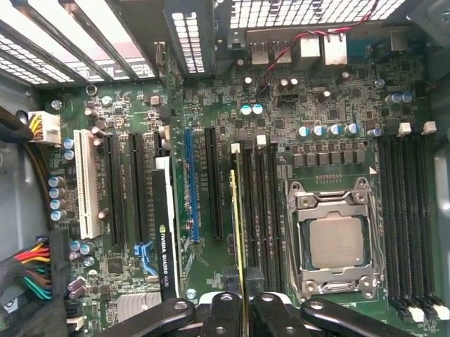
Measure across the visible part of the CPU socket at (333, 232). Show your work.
Actual span ≈ 8.3 cm
Edges: (331, 192), (337, 292)
Span in the image = √((337 − 331)² + (292 − 192)²) = 100 px
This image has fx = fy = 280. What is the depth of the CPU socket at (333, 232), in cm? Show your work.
Distance from the camera = focal length × actual span / span in the image = 280 × 8.3 / 100 = 23.2 cm
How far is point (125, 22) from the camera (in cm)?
14.1
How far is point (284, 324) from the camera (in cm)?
8.9
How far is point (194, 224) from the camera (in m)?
0.224
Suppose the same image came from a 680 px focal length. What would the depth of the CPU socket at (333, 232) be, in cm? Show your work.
Distance from the camera = focal length × actual span / span in the image = 680 × 8.3 / 100 = 56.4 cm
